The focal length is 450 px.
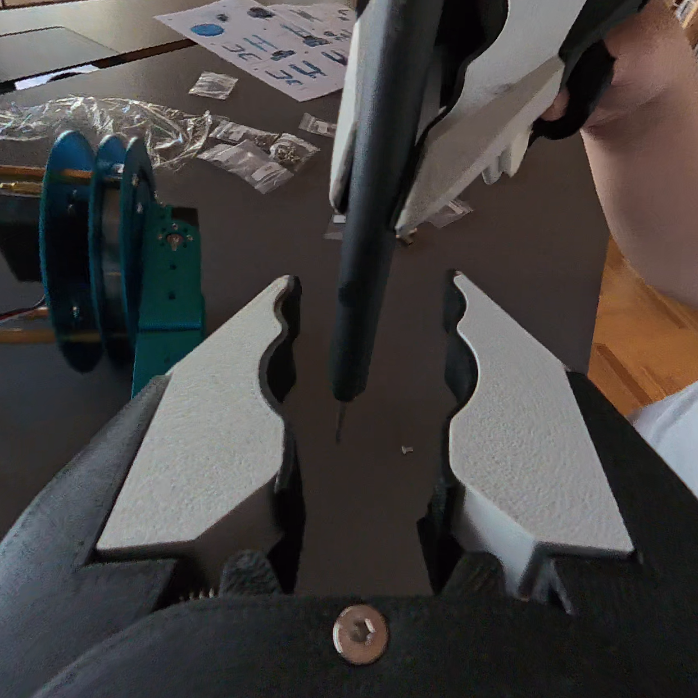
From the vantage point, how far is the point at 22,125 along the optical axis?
15.19 inches

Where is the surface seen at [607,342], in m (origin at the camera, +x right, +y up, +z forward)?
(1.167, 0.033, 1.964)

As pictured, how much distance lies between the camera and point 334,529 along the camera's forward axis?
0.775 ft

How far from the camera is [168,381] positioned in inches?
3.72

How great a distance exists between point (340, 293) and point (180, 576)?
0.099 meters

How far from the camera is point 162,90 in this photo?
19.36 inches

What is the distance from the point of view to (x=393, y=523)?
0.243 m

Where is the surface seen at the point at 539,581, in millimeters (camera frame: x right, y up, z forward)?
(27, -32, 64)

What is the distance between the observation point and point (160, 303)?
205 mm

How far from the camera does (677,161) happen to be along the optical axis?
10.09 inches

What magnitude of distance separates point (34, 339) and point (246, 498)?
188mm

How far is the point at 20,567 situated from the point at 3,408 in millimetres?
224

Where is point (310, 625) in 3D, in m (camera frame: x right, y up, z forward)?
(-0.004, -0.031, 0.054)

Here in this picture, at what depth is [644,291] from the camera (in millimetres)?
2286

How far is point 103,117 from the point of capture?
39.5cm

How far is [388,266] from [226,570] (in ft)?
0.332
